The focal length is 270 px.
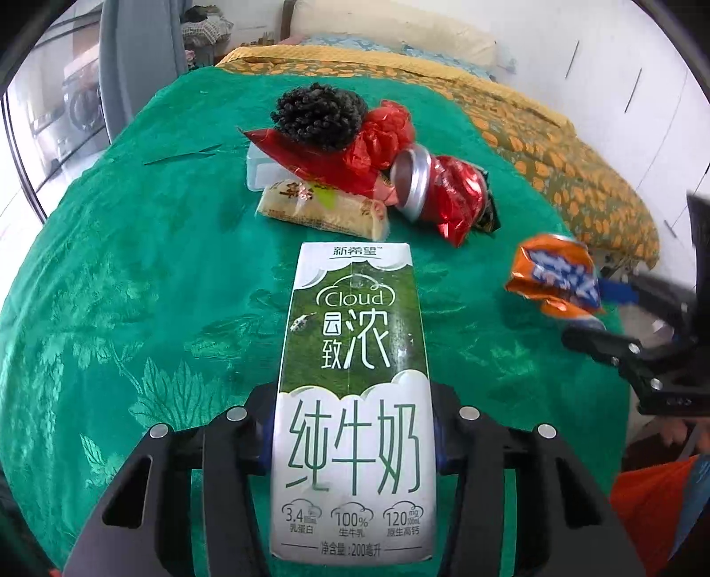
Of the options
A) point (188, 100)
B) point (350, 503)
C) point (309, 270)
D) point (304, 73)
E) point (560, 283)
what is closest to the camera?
point (350, 503)

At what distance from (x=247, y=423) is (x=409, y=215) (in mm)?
165

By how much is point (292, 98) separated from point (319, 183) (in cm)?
6.6

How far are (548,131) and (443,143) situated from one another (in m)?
0.788

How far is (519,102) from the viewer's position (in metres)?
0.882

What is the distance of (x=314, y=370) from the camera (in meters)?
0.084

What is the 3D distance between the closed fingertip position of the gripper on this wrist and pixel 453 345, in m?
0.060

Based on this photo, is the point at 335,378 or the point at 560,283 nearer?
the point at 335,378

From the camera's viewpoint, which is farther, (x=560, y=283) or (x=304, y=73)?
(x=304, y=73)

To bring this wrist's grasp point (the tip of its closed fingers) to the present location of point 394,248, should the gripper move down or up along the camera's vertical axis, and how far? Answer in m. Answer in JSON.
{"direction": "up", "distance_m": 0.056}

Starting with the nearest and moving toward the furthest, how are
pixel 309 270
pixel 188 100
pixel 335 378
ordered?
pixel 335 378, pixel 309 270, pixel 188 100

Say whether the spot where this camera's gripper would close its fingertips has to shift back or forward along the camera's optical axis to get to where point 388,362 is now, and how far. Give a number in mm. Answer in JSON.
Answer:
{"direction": "back", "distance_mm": 45}

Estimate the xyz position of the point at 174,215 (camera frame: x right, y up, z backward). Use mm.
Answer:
(-146, 67, -180)

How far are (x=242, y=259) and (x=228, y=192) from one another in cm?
8.4

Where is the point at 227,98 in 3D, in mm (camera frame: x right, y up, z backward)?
(-232, 368, -360)

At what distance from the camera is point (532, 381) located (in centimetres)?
13.7

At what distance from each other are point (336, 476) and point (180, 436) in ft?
0.171

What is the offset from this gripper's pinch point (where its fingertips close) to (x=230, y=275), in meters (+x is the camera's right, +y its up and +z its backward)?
(-0.075, 0.048, -0.023)

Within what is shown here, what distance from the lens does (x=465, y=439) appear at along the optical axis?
0.070 metres

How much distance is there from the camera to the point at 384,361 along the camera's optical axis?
0.281ft

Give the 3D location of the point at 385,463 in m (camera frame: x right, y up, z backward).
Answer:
(0.009, -0.047, -0.067)

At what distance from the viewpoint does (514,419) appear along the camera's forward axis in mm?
122

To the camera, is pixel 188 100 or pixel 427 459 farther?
pixel 188 100

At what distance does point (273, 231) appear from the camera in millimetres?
180

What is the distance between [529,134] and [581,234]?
0.303 metres

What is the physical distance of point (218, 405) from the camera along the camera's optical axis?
11.0 centimetres

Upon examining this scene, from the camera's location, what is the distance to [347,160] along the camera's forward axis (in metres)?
0.162
